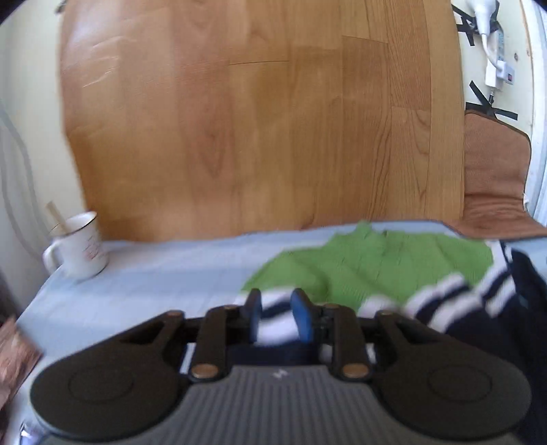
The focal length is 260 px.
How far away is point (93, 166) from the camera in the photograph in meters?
0.358

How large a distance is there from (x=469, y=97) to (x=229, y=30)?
0.437 metres

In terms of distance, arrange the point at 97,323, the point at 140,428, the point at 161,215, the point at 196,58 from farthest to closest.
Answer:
the point at 161,215
the point at 196,58
the point at 97,323
the point at 140,428

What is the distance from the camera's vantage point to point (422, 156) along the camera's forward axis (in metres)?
0.387

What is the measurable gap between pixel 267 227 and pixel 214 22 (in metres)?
0.347

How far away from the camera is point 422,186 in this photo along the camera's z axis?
1.344 ft

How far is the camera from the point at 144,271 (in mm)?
271

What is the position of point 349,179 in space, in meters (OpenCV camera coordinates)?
(0.115, -0.092, 0.405)

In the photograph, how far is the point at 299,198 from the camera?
0.414m

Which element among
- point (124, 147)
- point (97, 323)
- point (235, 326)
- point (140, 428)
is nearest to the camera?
point (140, 428)

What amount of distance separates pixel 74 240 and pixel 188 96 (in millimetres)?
274

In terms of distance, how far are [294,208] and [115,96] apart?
36.2 centimetres

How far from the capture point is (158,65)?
0.288 meters

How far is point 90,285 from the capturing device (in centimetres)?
24.3

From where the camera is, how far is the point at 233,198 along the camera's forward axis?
0.408m

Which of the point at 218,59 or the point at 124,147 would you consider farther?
the point at 124,147

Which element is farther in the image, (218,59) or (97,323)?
(218,59)

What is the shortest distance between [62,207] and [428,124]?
726 millimetres

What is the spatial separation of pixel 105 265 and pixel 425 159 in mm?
535

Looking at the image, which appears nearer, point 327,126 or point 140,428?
point 140,428

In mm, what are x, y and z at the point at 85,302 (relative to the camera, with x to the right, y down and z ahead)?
(-219, 76, 216)

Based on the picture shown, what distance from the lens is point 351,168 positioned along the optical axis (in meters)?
0.397

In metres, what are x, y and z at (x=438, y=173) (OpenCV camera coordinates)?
(0.293, -0.114, 0.397)
